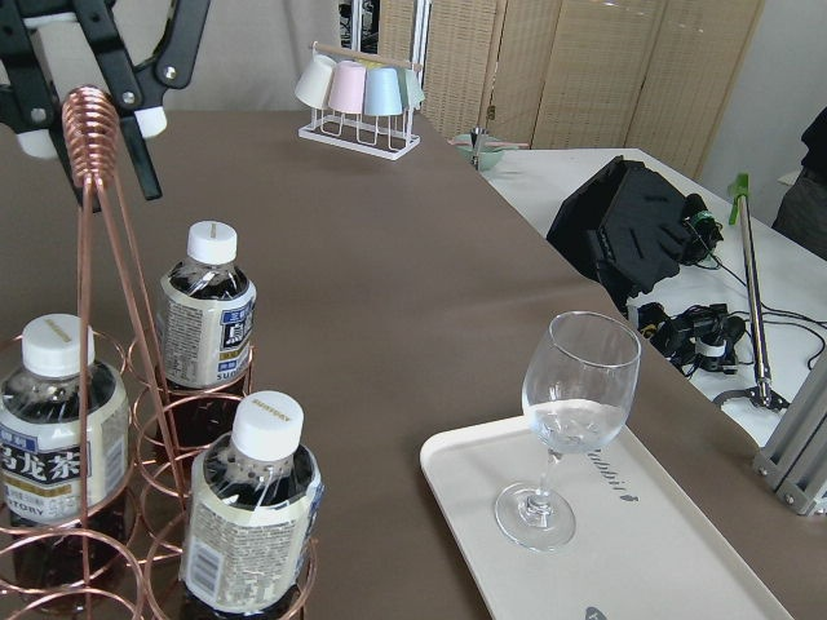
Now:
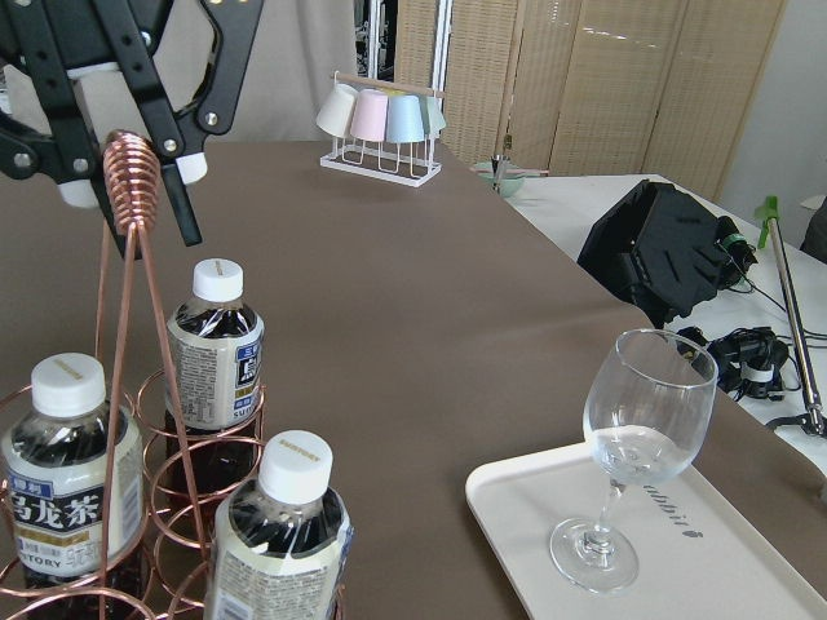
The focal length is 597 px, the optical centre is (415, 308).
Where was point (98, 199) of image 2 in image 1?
moved
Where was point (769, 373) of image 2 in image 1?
[721, 349]
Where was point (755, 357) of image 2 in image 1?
[708, 333]
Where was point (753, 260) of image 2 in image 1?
[720, 237]
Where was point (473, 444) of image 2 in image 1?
[432, 414]
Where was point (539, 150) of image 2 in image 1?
[523, 121]
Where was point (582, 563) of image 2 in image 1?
[523, 524]
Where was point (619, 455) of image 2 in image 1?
[555, 427]
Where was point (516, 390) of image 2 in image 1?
[476, 363]
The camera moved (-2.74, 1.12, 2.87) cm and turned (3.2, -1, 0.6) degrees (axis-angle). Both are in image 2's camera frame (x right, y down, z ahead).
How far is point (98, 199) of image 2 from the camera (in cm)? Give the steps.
Match in image 1: it moved, so can't triangulate
Depth ≈ 23.3 cm
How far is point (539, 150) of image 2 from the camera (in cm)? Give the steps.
Match in image 1: (523, 121)
Lens distortion: small
Corrected for the turn = (523, 121) rotated by (-3.2, 1, -0.6) degrees = (530, 155)
Shift in x = 530 - 539 = -9 px, too small to triangulate
Depth ≈ 219.8 cm
